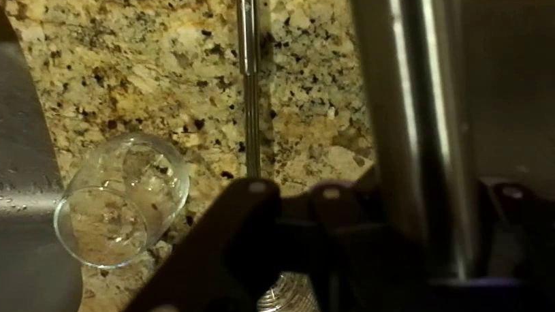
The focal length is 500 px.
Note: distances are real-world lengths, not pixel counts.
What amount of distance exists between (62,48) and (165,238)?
7.79 inches

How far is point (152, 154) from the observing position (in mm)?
451

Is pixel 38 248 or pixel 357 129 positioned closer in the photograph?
pixel 357 129

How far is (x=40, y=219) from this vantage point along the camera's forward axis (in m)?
0.76

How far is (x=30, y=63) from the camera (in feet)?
1.45

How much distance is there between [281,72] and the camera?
418 millimetres

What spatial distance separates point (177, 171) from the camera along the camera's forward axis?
45.1 centimetres

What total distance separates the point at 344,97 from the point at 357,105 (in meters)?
0.01

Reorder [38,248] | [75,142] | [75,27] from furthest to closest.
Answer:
[38,248] > [75,142] > [75,27]

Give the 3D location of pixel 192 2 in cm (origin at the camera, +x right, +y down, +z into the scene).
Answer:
(-6.8, -12.4, 40.3)

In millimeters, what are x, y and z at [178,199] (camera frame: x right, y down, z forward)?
(-86, 37, 448)

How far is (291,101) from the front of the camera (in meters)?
0.43

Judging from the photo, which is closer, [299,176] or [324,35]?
[324,35]

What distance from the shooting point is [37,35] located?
17.00 inches

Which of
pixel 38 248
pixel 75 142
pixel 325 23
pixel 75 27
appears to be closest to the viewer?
pixel 325 23

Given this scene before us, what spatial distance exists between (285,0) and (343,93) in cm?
9.1

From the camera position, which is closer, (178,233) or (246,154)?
(246,154)

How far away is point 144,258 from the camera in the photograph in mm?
517

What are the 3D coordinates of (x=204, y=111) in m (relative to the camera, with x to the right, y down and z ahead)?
(-0.063, -0.039, 0.441)

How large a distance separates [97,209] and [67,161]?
51mm

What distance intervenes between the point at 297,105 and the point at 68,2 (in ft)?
0.67

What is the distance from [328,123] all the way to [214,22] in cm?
12.8

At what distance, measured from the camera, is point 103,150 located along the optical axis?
1.499 feet
